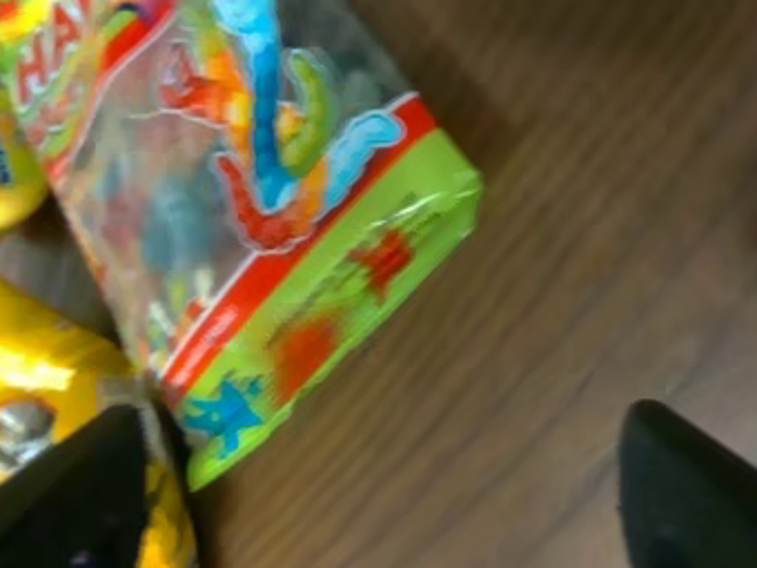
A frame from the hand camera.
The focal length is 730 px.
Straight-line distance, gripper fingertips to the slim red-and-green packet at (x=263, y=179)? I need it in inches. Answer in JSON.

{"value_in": 3.2}

